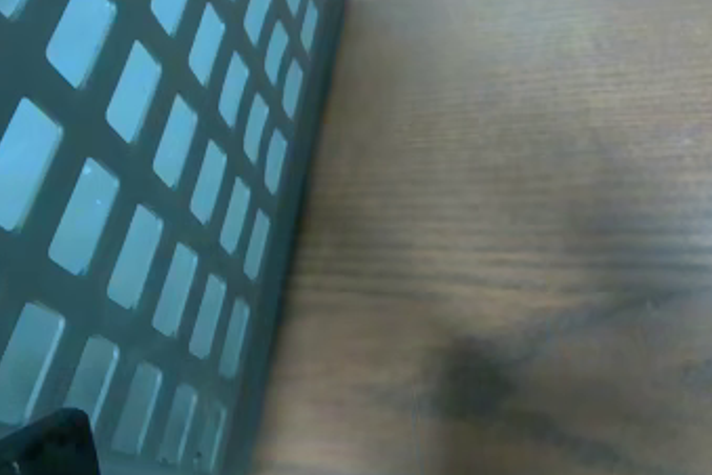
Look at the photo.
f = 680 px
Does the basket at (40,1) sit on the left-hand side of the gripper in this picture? Yes.
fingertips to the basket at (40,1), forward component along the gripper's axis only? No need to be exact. Approx. 70mm.
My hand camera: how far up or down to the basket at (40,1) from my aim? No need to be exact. 48mm up.
